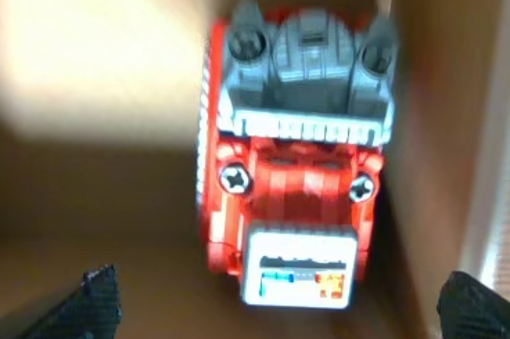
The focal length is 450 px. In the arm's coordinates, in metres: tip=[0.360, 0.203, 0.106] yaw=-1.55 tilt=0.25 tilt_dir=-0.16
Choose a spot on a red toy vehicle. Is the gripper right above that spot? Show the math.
Red toy vehicle: pixel (297, 101)
Where the gripper would land: (270, 243)
Offset right in the picture ≈ 0.009 m
Offset up in the picture ≈ 0.038 m
Picture right, in the arm's axes = (cos(yaw), sin(yaw)) = (cos(-1.55), sin(-1.55)) = (0.021, -1.000)
Picture up, in the arm's axes = (-sin(yaw), cos(yaw)) = (1.000, 0.021)
Move = offset right × picture right + offset up × picture up = 0.009 × (0.021, -1.000) + 0.038 × (1.000, 0.021) = (0.038, -0.008) m
Target = tip + move = (0.360, 0.203) + (0.038, -0.008) = (0.398, 0.195) m
Length of the move = √(0.038² + (-0.008)²) = 0.039 m
Lined up (within 0.02 m)? 0.039 ≥ 0.02, so no
